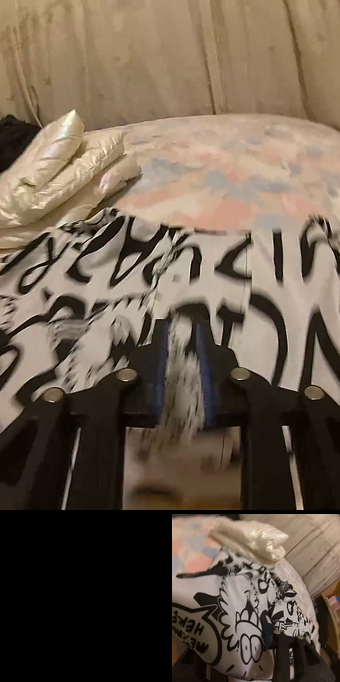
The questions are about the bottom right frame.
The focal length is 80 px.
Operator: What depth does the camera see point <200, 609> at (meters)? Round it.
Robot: 0.06 m
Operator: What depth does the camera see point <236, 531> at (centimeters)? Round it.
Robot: 17 cm
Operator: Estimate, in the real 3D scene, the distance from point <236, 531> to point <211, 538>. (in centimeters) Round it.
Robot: 9 cm
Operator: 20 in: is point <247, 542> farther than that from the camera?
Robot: no
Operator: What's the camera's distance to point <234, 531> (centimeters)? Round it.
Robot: 18 cm
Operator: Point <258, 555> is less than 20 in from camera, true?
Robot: yes
